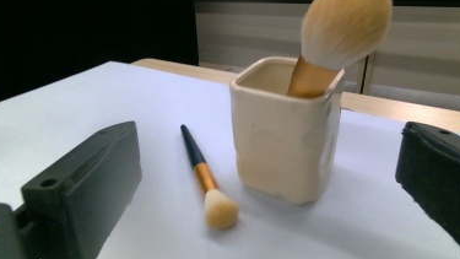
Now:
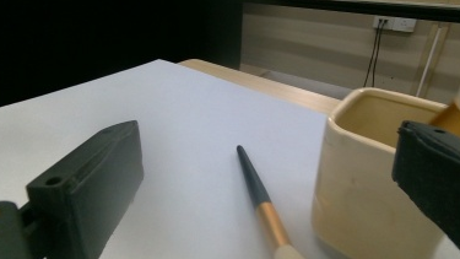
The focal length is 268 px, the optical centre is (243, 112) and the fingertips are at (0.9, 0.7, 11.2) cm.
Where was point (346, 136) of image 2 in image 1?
[242, 92]
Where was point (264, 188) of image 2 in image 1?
[201, 154]
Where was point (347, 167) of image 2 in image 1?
[248, 116]
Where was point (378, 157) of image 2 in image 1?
[266, 103]
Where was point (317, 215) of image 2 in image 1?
[239, 165]
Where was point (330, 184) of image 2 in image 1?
[239, 134]
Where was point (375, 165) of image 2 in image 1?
[266, 109]
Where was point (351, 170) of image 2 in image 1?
[250, 117]
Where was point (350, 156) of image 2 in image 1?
[247, 107]
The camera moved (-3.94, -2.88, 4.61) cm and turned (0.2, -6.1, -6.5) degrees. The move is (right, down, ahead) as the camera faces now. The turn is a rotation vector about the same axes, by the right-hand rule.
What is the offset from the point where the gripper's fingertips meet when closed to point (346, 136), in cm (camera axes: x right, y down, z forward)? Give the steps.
Match in image 1: (242, 92)
Lens distortion: small
Corrected for the turn = (242, 92) rotated by (-0.2, 6.1, 6.5) degrees = (273, 94)
Shift in x = 273 - 346 = -73 px
Pixels from centre = 273 - 243 = 30 px
Depth = (focal length * move right - pixels from centre * move ahead) / shift = (268 * (-3.94) - 30 * 4.61) / (-73) = (-1055.92 - 138.3) / (-73) = -1194.22 / (-73) = 16.4 cm
Right of the camera = (x - centre x) * depth / focal length = (346 - 243) * 16.4 / 268 = 6.3 cm
Down from the camera = (y - centre y) * depth / focal length = (136 - 112) * 16.4 / 268 = 1.5 cm
Offset = (right, down, depth) - fingertips = (6.3, 1.5, 16.4) - (0.9, 0.7, 11.2) = (5.4, 0.8, 5.2) cm
Would closing now pinch that exact spot? no
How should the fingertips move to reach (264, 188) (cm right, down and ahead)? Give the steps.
Match in image 1: (201, 154)
Lens distortion: small
Corrected for the turn = (201, 154) rotated by (-0.2, 6.1, 6.5) degrees = (225, 151)
Shift in x = 225 - 264 = -39 px
Pixels from centre = 225 - 243 = -18 px
Depth = (focal length * move right - pixels from centre * move ahead) / shift = (268 * (-3.94) - (-18) * 4.61) / (-39) = (-1055.92 - (-82.98)) / (-39) = -972.94 / (-39) = 24.9 cm
Right of the camera = (x - centre x) * depth / focal length = (264 - 243) * 24.9 / 268 = 2.0 cm
Down from the camera = (y - centre y) * depth / focal length = (188 - 112) * 24.9 / 268 = 7.1 cm
Offset = (right, down, depth) - fingertips = (2.0, 7.1, 24.9) - (0.9, 0.7, 11.2) = (1.1, 6.4, 13.7) cm
Would closing now pinch that exact spot? no
